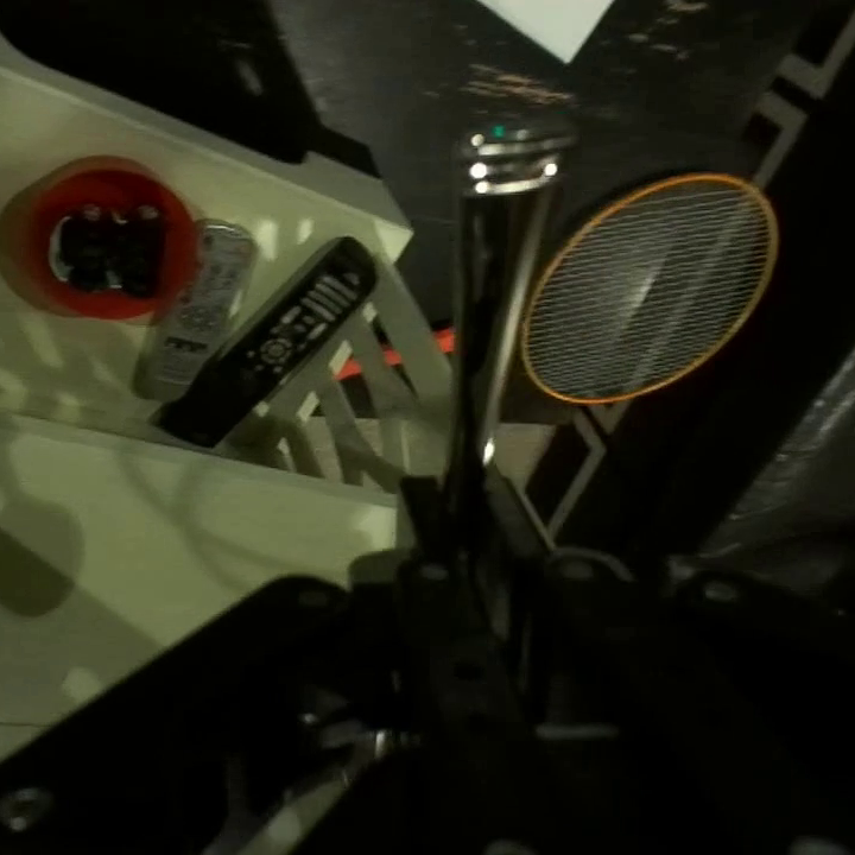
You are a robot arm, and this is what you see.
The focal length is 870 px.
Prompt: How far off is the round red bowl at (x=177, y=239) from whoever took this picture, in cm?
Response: 61.6 cm

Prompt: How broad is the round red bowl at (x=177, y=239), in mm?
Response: 116 mm

